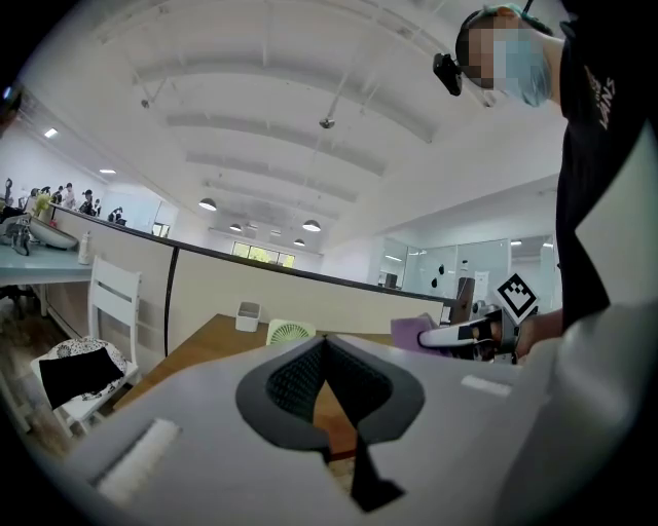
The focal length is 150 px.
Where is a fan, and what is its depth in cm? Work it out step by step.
Pixel: (291, 333)
Edges: (267, 332), (316, 332)
Span in pixels = 316 − 267 = 49 px
Real span ≈ 13.3 cm
Depth = focal length × real span ÷ span in pixels = 150 × 13.3 ÷ 49 = 40.7 cm
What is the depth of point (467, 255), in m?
2.892
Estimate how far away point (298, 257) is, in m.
6.088
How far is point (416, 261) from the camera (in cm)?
431.1
